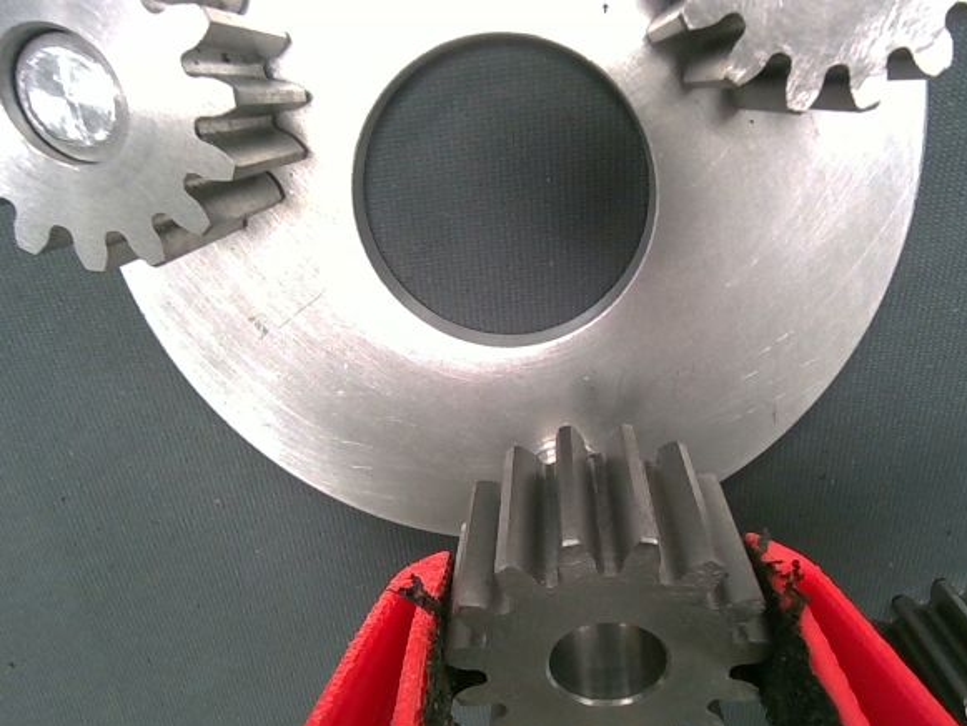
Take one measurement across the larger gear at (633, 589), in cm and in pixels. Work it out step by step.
Physical size: about 3.7 cm
Edge pixels: (453, 594), (758, 586)
Size in pixels = sqrt((758 - 453)^2 + (594 - 586)^2) = 305 px
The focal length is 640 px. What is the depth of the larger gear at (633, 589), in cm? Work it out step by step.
Depth = focal length * physical size / size in pixels = 640 * 3.7 / 305 = 7.8 cm
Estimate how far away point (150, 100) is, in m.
0.076
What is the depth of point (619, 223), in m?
0.114
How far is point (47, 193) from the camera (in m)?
0.081
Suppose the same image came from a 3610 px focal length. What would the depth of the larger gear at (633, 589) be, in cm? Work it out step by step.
Depth = focal length * physical size / size in pixels = 3610 * 3.7 / 305 = 43.8 cm
